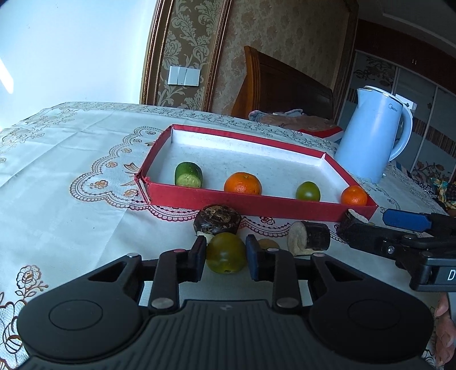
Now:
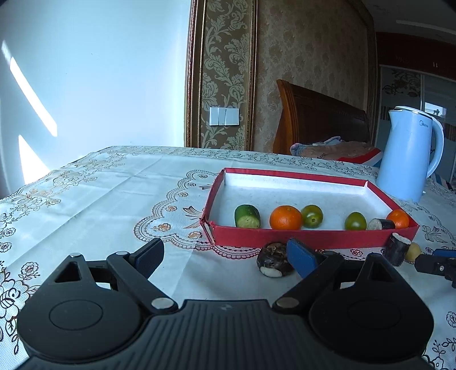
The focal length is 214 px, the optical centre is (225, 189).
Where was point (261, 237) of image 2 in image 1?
[201, 198]
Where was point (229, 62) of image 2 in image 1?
[197, 23]
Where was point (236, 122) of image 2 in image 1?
[196, 83]
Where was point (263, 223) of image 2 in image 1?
[206, 183]
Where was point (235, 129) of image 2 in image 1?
[194, 89]
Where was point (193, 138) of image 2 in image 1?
[149, 96]
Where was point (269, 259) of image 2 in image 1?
[206, 223]
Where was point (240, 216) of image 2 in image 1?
[180, 174]
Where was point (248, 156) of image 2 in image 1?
[202, 116]
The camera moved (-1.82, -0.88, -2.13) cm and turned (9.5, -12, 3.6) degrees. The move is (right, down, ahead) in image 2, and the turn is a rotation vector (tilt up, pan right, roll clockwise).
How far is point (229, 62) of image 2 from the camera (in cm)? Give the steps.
In image 1: (197, 23)
Lens distortion: too large to triangulate
Depth: about 93.3 cm
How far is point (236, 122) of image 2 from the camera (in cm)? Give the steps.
In image 1: (196, 83)
Lens distortion: too large to triangulate
Depth: about 107.7 cm
